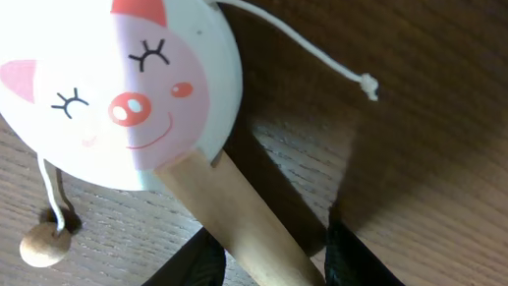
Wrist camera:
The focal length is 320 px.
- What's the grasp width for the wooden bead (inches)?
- 0.5 inches
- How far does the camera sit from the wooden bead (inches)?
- 3.6 inches
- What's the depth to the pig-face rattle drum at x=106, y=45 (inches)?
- 2.0 inches
